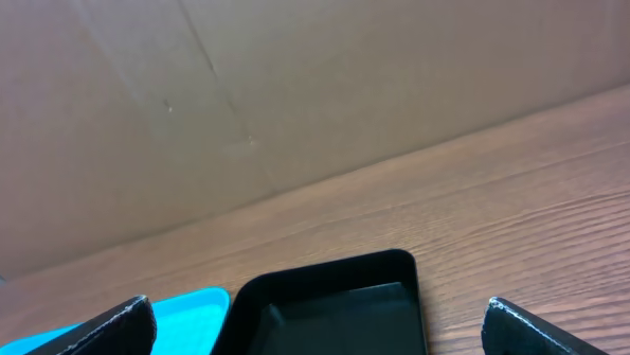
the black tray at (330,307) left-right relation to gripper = right
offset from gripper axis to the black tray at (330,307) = 13mm right / 187mm down
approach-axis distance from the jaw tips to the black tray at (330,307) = 200mm
